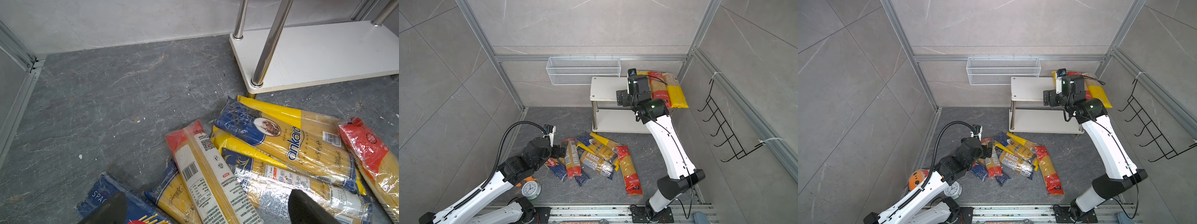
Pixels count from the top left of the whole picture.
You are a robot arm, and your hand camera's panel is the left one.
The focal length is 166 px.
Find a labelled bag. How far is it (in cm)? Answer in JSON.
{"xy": [215, 192], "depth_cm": 26.7}
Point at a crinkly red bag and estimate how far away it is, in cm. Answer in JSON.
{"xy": [387, 177], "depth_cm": 30.5}
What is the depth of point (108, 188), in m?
0.287
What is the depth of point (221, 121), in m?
0.341
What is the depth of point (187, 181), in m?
0.287
